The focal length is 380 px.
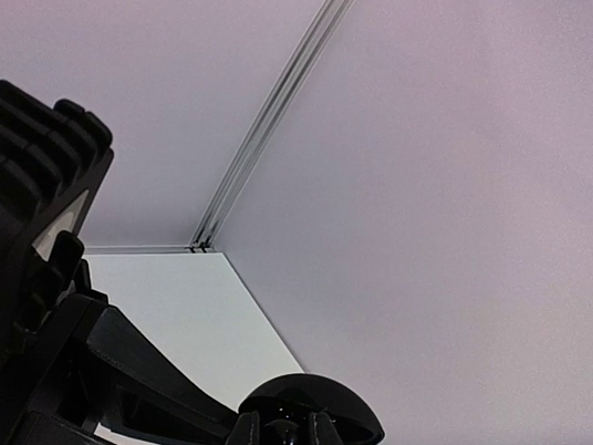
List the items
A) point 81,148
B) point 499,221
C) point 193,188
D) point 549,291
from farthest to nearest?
1. point 193,188
2. point 499,221
3. point 549,291
4. point 81,148

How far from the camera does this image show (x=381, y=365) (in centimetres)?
53.5

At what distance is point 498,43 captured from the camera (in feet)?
1.400

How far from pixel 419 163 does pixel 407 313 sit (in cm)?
21.4

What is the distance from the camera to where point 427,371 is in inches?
19.14

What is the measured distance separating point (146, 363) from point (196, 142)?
1.948ft

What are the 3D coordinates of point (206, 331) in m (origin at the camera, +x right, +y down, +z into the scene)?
(-0.146, 0.177, 0.585)

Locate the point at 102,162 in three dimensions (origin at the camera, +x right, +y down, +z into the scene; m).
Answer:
(-0.034, -0.011, 0.061)

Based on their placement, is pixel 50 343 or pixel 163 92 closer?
pixel 50 343

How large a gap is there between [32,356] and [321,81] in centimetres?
62.8

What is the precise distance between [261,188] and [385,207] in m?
0.267

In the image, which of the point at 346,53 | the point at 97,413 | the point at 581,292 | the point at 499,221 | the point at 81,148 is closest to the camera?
the point at 81,148

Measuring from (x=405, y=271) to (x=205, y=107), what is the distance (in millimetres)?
420

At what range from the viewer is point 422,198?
1.663 ft

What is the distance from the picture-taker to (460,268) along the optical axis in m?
0.465

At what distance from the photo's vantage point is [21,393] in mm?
76

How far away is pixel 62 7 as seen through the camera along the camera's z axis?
359 mm

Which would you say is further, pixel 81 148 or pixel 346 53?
pixel 346 53

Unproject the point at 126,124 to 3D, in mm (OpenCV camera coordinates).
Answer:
(-266, -157, 540)

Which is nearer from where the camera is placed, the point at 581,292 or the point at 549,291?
the point at 581,292

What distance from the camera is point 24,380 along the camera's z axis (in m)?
0.080

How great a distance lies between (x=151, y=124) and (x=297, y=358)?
0.473 metres

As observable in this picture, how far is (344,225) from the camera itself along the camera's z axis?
0.593 meters
